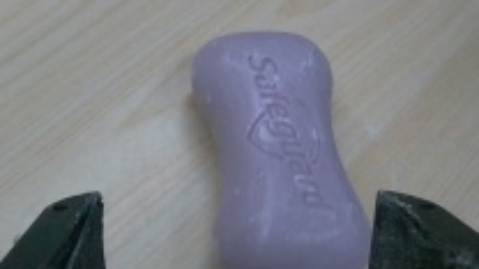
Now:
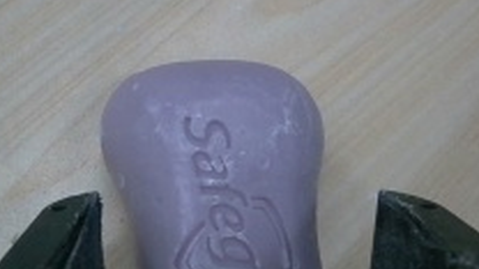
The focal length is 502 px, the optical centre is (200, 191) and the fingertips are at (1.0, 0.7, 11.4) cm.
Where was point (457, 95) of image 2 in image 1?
[421, 65]
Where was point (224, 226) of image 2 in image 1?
[276, 115]
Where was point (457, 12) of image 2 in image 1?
[418, 13]
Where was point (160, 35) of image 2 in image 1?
[217, 28]
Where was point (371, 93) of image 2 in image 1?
[362, 64]
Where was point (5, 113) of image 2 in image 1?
[120, 74]
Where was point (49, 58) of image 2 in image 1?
[146, 41]
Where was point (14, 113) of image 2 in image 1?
[126, 74]
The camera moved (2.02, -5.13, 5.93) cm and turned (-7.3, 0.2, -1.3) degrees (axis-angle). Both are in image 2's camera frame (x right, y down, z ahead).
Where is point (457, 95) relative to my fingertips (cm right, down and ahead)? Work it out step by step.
In image 1: (421, 65)
Lens distortion: small
Without the rotation = (421, 65) rotated by (7.3, -0.2, 1.3) degrees = (432, 0)
Parallax in y = 0 - 95 = -95 px
Pixels from centre = 0 - 191 = -191 px
Depth = (focal length * move down - pixels from centre * move ahead) / parallax = (502 * (-5.13) - (-191) * 5.93) / (-95) = (-2575.26 - (-1132.63)) / (-95) = -1442.63 / (-95) = 15.2 cm
Right of the camera = (x - centre x) * depth / focal length = (457 - 200) * 15.2 / 502 = 7.8 cm
Down from the camera = (y - centre y) * depth / focal length = (95 - 191) * 15.2 / 502 = -2.9 cm
From the fingertips = (right, down, depth) - fingertips = (7.8, -2.9, 15.2) - (1.0, 0.7, 11.4) = (6.8, -3.6, 3.8) cm
If I closed now, would that point be between the fingertips? no
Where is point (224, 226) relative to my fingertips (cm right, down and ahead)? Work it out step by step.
In image 1: (276, 115)
Lens distortion: small
Without the rotation = (276, 115) rotated by (7.3, -0.2, 1.3) degrees = (279, 50)
Parallax in y = 50 - 226 = -176 px
Pixels from centre = 50 - 191 = -141 px
Depth = (focal length * move down - pixels from centre * move ahead) / parallax = (502 * (-5.13) - (-141) * 5.93) / (-176) = (-2575.26 - (-836.13)) / (-176) = -1739.13 / (-176) = 9.9 cm
Right of the camera = (x - centre x) * depth / focal length = (224 - 200) * 9.9 / 502 = 0.5 cm
Down from the camera = (y - centre y) * depth / focal length = (226 - 191) * 9.9 / 502 = 0.7 cm
From the fingertips = (right, down, depth) - fingertips = (0.5, 0.7, 9.9) - (1.0, 0.7, 11.4) = (-0.5, 0.0, -1.5) cm
If I closed now, would that point be between the fingertips? yes
